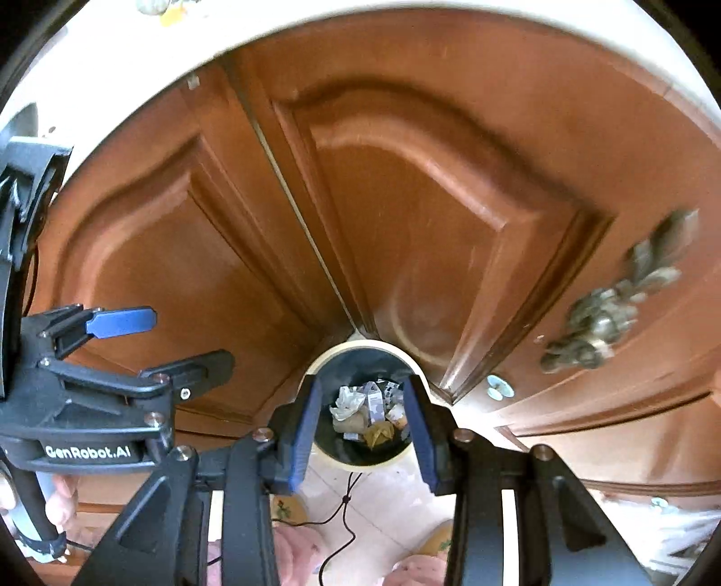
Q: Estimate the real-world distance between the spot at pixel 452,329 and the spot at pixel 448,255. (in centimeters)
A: 11.2
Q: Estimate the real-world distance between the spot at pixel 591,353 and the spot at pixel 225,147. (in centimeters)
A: 34.2
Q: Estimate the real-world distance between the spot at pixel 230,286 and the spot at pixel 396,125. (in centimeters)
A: 30.1
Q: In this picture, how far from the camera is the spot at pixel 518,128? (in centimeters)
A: 7.5
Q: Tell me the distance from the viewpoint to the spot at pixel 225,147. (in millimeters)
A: 217
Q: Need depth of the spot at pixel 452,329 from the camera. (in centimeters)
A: 27.7
